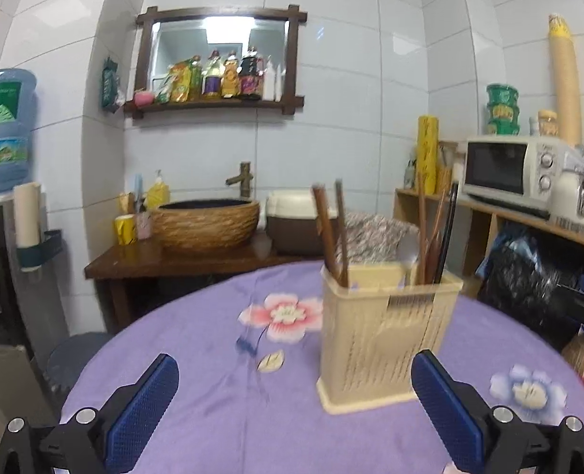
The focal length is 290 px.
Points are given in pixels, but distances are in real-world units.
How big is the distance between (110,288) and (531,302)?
1.332 m

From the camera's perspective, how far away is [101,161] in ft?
2.877

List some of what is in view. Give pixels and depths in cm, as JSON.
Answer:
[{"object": "beige slotted utensil holder", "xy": [384, 338], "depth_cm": 26.2}, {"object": "microwave", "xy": [513, 170], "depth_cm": 77.7}, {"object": "purple floral cloth", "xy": [222, 419], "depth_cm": 26.4}, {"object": "woven basin", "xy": [206, 225], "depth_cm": 83.1}]

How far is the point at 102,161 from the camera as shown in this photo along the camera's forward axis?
0.883 m

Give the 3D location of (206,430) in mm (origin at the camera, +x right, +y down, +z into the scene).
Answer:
(-91, 199, 245)

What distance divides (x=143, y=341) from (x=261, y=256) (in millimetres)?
495

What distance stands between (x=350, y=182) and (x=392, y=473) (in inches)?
49.83

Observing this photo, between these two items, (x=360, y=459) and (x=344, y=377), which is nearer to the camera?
(x=360, y=459)

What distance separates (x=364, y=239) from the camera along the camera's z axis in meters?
0.927

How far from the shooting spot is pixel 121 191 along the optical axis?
108.6cm

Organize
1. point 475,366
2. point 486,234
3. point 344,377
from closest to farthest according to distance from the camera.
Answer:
point 344,377, point 475,366, point 486,234

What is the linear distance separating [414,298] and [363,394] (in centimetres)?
12.6

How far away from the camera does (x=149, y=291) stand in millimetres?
1013

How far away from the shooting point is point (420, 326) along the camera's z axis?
266 mm

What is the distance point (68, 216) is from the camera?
743 millimetres

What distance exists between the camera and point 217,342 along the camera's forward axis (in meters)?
0.409

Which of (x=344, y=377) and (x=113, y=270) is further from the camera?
(x=113, y=270)

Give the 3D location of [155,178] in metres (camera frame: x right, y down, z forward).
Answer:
(-0.586, -0.264, 1.157)
